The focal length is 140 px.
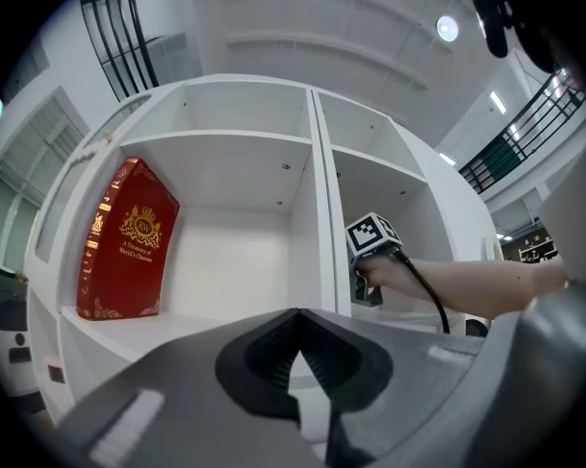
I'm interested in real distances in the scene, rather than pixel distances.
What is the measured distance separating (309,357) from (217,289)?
0.308m

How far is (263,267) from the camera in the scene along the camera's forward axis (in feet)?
1.173

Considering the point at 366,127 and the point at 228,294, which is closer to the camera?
the point at 228,294

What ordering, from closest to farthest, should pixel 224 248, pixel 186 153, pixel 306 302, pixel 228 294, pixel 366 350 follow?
pixel 366 350
pixel 306 302
pixel 186 153
pixel 228 294
pixel 224 248

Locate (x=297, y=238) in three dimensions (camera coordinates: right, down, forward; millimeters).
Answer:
(9, 9, 274)

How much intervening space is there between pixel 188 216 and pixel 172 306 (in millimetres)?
246

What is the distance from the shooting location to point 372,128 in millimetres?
406

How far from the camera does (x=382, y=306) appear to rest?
14.46 inches

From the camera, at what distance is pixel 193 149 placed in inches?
8.16

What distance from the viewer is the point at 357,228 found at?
25.3cm

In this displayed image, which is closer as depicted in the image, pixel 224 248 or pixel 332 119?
pixel 224 248

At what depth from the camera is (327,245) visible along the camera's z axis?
15.4 centimetres

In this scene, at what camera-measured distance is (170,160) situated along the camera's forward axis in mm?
220

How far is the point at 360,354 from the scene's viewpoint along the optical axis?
0.155 feet

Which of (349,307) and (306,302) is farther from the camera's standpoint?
(306,302)

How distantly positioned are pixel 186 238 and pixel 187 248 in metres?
0.028

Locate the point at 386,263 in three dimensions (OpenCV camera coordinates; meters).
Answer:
(0.163, 0.052, 0.225)

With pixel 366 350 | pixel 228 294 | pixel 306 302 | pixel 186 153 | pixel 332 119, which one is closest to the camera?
pixel 366 350

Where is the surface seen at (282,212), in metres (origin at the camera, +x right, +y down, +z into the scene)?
(-0.030, -0.061, 0.411)

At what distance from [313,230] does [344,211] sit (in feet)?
0.858

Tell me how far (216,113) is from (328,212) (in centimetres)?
52.8

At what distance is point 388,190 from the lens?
11.77 inches

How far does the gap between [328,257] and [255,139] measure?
20.7 centimetres
